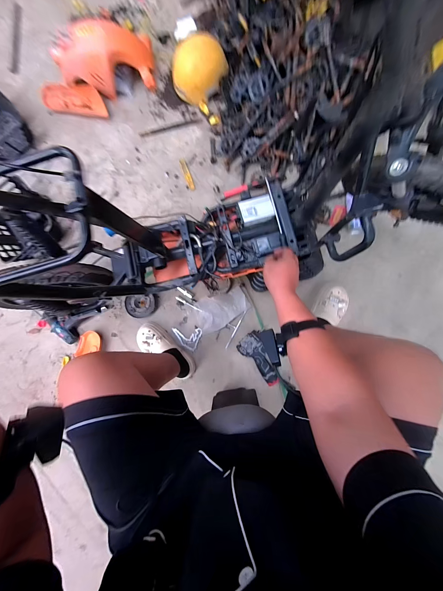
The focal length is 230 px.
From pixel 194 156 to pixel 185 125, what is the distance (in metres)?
0.184

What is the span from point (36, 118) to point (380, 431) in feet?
6.112

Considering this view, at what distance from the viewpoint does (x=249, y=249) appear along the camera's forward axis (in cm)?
73.5

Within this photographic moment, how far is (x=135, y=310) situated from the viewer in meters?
1.021

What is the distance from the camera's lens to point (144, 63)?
3.643ft

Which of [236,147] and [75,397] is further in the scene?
[236,147]

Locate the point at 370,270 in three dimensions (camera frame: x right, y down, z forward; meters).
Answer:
(0.630, -0.106, 0.990)

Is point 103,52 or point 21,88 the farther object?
point 21,88

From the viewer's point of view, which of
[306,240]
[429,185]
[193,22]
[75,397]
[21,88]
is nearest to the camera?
[75,397]

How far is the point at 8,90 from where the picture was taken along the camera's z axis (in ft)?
4.176

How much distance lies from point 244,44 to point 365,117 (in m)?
1.010

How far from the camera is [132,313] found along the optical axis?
101.6 cm

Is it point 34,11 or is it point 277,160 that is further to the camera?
point 34,11

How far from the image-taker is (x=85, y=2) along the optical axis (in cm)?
131.5

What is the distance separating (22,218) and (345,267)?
109.0 cm

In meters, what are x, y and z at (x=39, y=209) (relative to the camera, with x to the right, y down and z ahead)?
(-0.441, -0.207, 0.567)

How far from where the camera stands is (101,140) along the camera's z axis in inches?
47.59

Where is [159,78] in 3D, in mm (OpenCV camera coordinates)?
(-312, -1096, 1184)

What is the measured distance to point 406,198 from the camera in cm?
51.5

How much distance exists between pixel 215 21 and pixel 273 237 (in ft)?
4.014

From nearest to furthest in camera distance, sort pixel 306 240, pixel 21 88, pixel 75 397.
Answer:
pixel 75 397 → pixel 306 240 → pixel 21 88

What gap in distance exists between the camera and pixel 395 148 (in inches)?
15.34

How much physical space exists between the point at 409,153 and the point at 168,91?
125.7 cm
